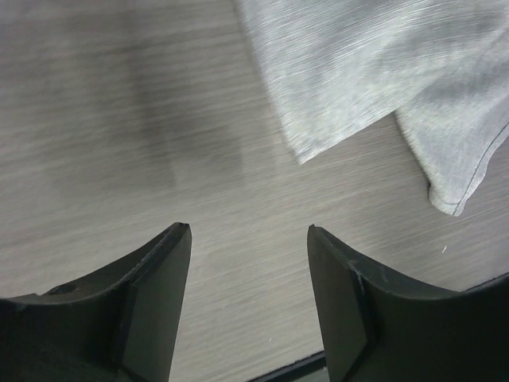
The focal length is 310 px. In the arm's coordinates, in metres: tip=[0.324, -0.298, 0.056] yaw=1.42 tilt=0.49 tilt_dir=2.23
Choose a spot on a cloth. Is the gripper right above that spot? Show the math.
Cloth: pixel (347, 63)
Spot straight below the gripper: (224, 190)
Offset right in the picture ≈ 0.070 m
Offset up in the picture ≈ 0.067 m
Picture right, in the arm's axes = (cos(yaw), sin(yaw)) = (cos(1.42), sin(1.42)) = (0.150, 0.989)
Picture up, in the arm's axes = (-sin(yaw), cos(yaw)) = (-0.989, 0.150)
Move = offset right × picture right + offset up × picture up = 0.070 × (0.150, 0.989) + 0.067 × (-0.989, 0.150) = (-0.056, 0.079) m
Goal = tip + move = (0.324, -0.298) + (-0.056, 0.079) = (0.268, -0.219) m
Length of the move = √((-0.056)² + 0.079²) = 0.097 m
Lined up (within 0.02 m)? 0.097 ≥ 0.02, so no
